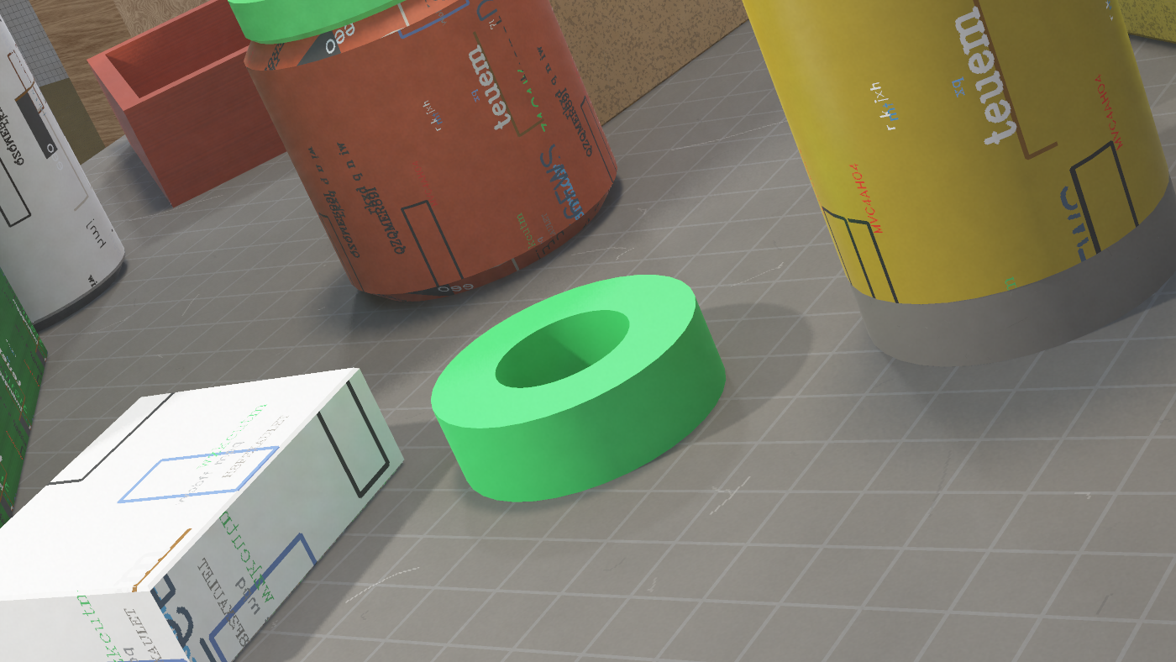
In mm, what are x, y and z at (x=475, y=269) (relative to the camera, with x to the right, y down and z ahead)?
(-30, -17, 552)

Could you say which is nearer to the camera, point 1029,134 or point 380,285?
point 1029,134

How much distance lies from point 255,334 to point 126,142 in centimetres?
30.6

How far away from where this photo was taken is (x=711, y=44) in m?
0.67

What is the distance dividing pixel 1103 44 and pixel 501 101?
190mm

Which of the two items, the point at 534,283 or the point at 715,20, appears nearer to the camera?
the point at 534,283

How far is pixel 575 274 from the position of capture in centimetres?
54.1

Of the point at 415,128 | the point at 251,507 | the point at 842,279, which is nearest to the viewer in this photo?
the point at 251,507

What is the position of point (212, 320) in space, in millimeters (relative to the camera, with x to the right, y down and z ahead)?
(-114, -3, 623)

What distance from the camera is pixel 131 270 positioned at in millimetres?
703

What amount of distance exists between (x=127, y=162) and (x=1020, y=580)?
22.62 inches

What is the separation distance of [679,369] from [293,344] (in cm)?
17.6

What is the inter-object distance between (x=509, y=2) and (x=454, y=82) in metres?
0.03

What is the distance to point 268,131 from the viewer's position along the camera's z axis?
2.483 feet

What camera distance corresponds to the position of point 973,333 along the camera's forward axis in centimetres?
41.0

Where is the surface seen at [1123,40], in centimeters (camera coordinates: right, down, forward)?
(10.5, -5.7, 40.4)

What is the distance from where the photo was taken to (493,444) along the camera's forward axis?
17.02 inches

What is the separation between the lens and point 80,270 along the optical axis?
0.68m

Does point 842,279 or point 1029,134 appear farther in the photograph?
point 842,279

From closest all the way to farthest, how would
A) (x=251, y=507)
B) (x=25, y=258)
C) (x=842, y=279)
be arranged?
(x=251, y=507)
(x=842, y=279)
(x=25, y=258)

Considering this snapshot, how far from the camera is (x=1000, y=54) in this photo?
15.10 inches

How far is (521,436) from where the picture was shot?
16.84 inches
